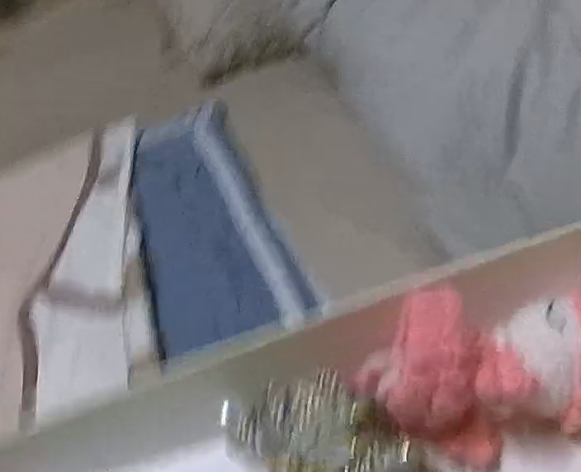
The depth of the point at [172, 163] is 47.7 centimetres.
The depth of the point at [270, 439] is 22.5 centimetres.
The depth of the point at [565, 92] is 28.5 centimetres.
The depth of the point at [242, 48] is 65.5 centimetres.
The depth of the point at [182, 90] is 66.3 centimetres.
